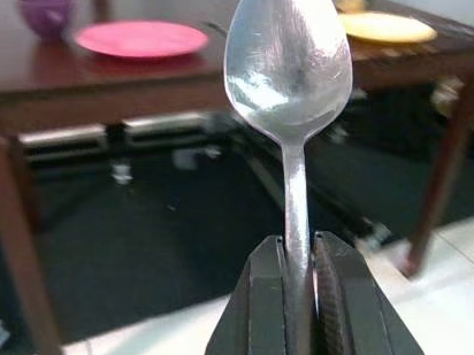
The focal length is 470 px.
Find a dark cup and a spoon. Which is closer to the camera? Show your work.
Dark cup: at (45, 10), depth ≈ 72.5 cm
Spoon: at (288, 56), depth ≈ 12.9 cm
Comparison: 12.9 < 72.5
Closer: spoon
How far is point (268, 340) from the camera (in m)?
0.071
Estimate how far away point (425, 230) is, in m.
1.165
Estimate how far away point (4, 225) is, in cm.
66.5
